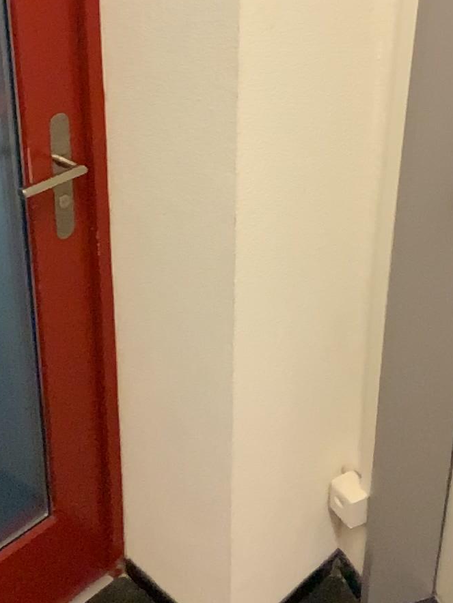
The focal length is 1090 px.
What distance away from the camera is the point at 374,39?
65.5 inches

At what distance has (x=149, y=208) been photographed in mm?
1749

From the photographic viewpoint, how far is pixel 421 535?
2186mm

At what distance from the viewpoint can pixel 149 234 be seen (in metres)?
1.78

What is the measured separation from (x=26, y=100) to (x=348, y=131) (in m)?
0.52

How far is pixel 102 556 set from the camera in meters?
2.27

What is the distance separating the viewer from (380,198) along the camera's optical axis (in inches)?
71.5

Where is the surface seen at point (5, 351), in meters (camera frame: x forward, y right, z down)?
(1.89, -0.38, 0.09)

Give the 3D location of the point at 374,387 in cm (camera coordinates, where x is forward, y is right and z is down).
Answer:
(197, 26, 15)

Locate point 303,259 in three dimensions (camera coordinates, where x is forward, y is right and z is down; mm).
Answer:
(1780, 125, -69)

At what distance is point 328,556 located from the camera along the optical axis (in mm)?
2263

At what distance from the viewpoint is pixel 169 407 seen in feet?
6.41

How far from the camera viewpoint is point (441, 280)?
1846 mm
